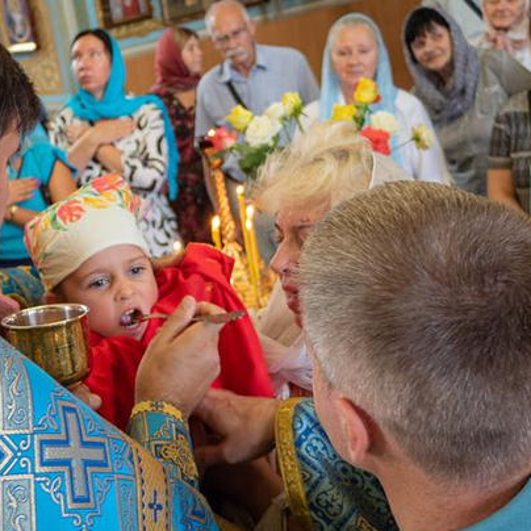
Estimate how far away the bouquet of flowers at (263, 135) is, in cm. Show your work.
Edges: (289, 92), (223, 163)
Real size: about 33.8 cm
Size in pixels = sqrt((289 - 223)^2 + (163 - 92)^2) = 97 px
Focal length: about 1050 px
Distance = focal length * real size / size in pixels = 1050 * 33.8 / 97 = 365.9 cm
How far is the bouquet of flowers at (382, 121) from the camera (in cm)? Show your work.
Edges: (356, 84), (432, 147)
Real size: about 34.5 cm
Size in pixels = sqrt((432 - 356)^2 + (147 - 84)^2) = 99 px
Distance = focal length * real size / size in pixels = 1050 * 34.5 / 99 = 365.9 cm
